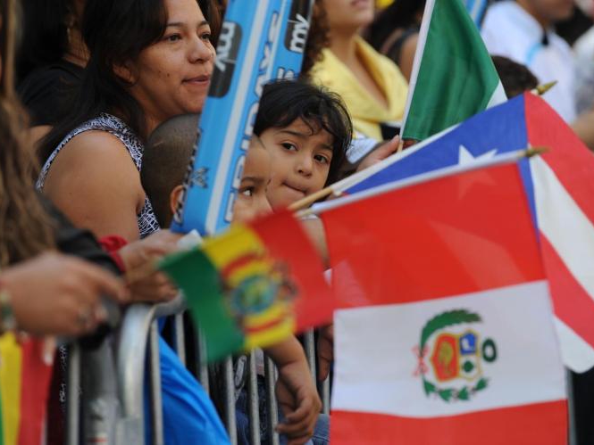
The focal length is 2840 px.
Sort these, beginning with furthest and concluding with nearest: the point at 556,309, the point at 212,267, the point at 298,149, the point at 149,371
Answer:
the point at 298,149
the point at 556,309
the point at 149,371
the point at 212,267

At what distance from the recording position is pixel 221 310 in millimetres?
5219

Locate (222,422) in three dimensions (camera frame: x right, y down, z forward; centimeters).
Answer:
(-20, 54, 765)

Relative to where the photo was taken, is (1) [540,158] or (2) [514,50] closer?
(1) [540,158]

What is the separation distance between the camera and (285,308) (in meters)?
5.36

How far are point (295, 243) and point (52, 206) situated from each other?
80 centimetres

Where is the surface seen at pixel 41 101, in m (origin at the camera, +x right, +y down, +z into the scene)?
(-0.83, -0.40, 9.27)

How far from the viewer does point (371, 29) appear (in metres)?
14.4

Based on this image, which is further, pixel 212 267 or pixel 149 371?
pixel 149 371

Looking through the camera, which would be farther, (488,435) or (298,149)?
(298,149)

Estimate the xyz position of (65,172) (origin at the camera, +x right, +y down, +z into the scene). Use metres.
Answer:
(-0.64, -0.14, 7.82)

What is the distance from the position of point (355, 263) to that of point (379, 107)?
4.96 meters

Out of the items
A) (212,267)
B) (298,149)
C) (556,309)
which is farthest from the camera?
(298,149)

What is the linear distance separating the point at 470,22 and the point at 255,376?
1.90 meters

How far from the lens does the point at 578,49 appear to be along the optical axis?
16.2 m

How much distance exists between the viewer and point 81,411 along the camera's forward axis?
7065 millimetres

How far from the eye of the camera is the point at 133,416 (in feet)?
20.2

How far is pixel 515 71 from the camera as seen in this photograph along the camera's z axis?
38.3 feet

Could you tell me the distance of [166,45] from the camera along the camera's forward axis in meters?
8.74

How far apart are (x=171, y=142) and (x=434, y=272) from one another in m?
1.24

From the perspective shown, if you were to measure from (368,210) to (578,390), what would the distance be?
7068 mm

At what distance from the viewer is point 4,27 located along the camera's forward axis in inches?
229

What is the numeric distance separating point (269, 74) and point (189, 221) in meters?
0.61
